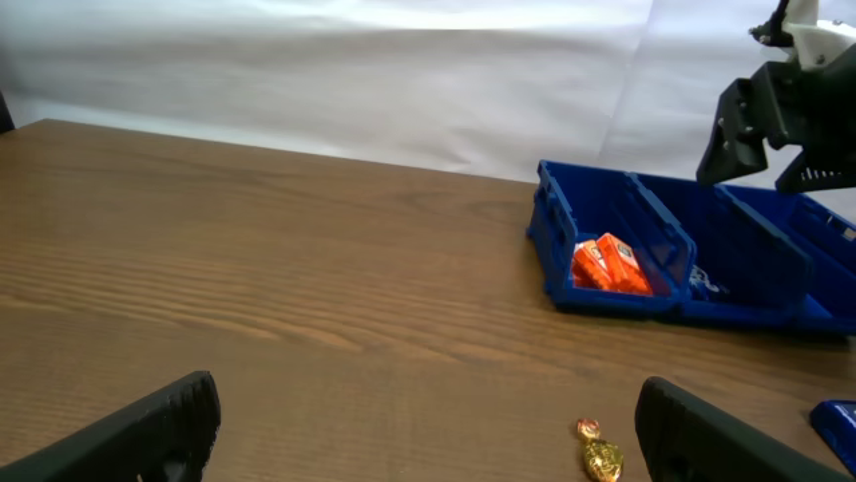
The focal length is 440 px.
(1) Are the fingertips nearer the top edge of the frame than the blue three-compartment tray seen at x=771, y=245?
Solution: no
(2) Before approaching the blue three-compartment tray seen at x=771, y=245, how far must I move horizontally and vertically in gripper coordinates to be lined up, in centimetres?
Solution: 29.4 centimeters right, 9.8 centimeters down
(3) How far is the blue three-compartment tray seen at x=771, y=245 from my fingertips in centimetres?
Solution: 42.3 centimeters
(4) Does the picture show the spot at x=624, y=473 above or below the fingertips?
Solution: below
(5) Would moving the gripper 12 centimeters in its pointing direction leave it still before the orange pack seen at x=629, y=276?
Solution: yes
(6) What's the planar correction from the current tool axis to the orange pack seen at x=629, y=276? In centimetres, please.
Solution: 16.5 centimeters right, 11.9 centimeters down
